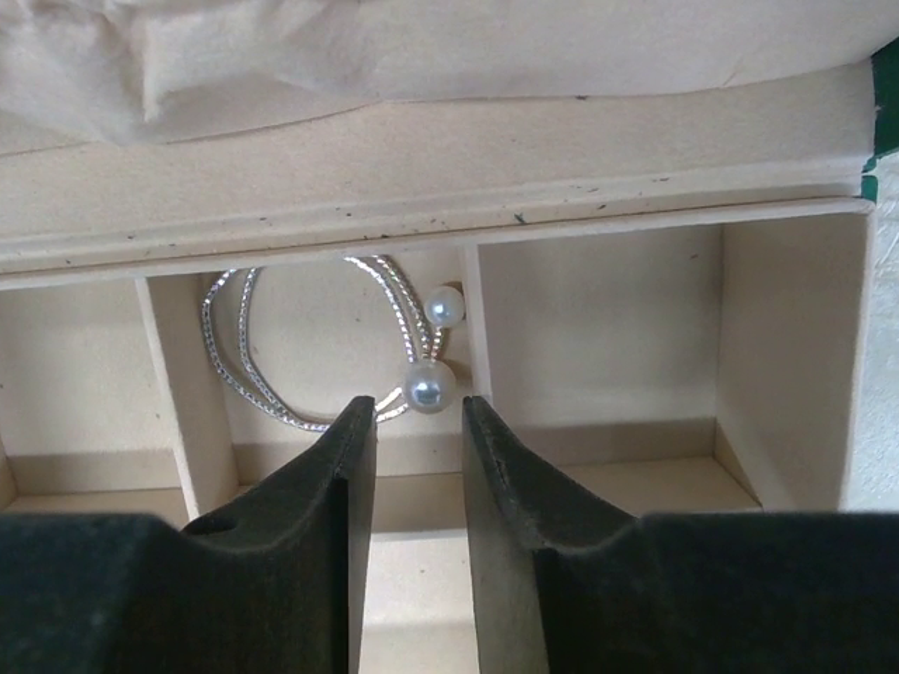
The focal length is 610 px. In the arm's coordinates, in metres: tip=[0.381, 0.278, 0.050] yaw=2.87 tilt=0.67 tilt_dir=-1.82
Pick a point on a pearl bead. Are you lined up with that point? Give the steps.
Pearl bead: pixel (429, 385)
Where the gripper would land if lowered vertically: (421, 377)
Error right in the image ~ 0.003 m
Error up in the image ~ -0.002 m
Image right, in the arm's axes = (cos(yaw), sin(yaw)) = (cos(2.87), sin(2.87)) = (-0.963, 0.268)
Image up, in the arm's axes = (-sin(yaw), cos(yaw)) = (-0.268, -0.963)
Move = error right * image right + error up * image up = 0.003 * (-0.963, 0.268) + (-0.002) * (-0.268, -0.963) = (-0.002, 0.003) m
Goal = tip + move = (0.381, 0.278) + (-0.002, 0.003) = (0.379, 0.281) m
Distance to move = sqrt((-0.002)**2 + 0.003**2) = 0.004 m
Lined up (within 0.02 m)? 0.004 < 0.02, so yes
